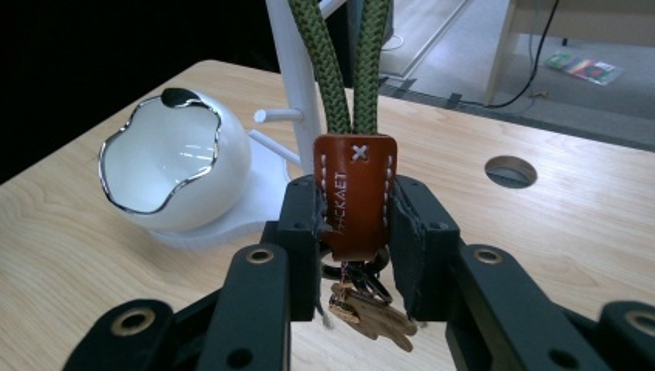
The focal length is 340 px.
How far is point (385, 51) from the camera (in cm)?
189.6
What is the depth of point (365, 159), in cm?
9.2
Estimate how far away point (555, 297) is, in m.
0.255
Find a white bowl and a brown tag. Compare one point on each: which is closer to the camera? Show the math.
White bowl: at (173, 159), depth ≈ 35.3 cm
Brown tag: at (352, 158), depth ≈ 9.1 cm
Compare the depths: 9.1 < 35.3
Answer: brown tag
